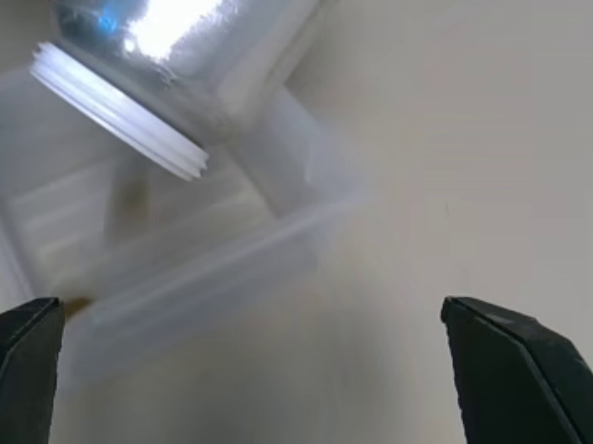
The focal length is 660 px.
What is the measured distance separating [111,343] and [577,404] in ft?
0.496

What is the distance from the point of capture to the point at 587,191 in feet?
0.843

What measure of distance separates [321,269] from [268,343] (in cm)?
3.4

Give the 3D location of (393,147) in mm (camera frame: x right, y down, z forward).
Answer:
(36, -28, 266)

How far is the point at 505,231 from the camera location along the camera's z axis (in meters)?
0.243

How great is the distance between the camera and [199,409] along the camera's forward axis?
196 mm

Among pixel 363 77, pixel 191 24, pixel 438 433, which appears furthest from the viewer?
pixel 363 77

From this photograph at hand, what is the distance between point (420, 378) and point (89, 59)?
0.137 m

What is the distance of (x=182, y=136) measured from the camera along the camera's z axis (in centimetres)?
14.4

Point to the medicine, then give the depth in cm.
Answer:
(84, 304), 21.4 cm

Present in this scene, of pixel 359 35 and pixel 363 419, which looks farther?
pixel 359 35

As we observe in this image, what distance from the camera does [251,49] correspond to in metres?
0.139

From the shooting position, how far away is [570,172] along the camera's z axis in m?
0.262

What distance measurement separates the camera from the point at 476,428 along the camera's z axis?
112 mm

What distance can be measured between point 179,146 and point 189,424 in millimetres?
91

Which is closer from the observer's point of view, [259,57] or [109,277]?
[259,57]

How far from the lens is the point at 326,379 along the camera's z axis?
20.6 centimetres

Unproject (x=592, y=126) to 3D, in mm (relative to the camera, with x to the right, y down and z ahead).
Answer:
(114, -36, 279)

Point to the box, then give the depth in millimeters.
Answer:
(229,242), 232 millimeters
